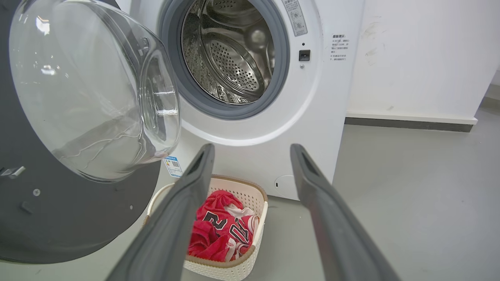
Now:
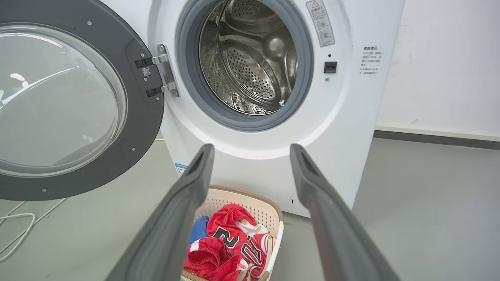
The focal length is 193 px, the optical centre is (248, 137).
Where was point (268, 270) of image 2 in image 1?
[254, 244]
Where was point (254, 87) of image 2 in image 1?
[239, 79]
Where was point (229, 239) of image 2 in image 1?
[217, 222]
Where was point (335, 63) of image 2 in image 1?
[308, 51]
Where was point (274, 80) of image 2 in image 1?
[257, 72]
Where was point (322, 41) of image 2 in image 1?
[296, 30]
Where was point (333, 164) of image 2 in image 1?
[311, 147]
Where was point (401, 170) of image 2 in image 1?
[378, 153]
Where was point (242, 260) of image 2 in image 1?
[230, 239]
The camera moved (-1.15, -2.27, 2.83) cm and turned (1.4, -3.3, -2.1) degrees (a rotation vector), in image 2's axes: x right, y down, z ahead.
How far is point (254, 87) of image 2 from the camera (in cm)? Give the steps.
Same point in image 1: (239, 79)
Lens distortion: small
Without the rotation = (239, 79) rotated by (-1.4, 3.3, 2.1) degrees = (252, 84)
Shift in y = 84 - 87 = -3 px, too small to triangulate
Depth ~ 86.1 cm
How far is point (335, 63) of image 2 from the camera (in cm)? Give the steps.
Same point in image 1: (308, 51)
Lens distortion: small
Without the rotation = (308, 51) rotated by (-1.4, 3.3, 2.1) degrees = (323, 57)
Shift in x = 323 - 335 = -12 px
Pixels from centre = 323 - 248 = 75 px
Depth = (focal length * move right - pixels from centre * move ahead) / shift = (193 * (-1.15) - 75 * 2.83) / (-12) = (-221.95 - 212.25) / (-12) = -434.2 / (-12) = 36.2 cm
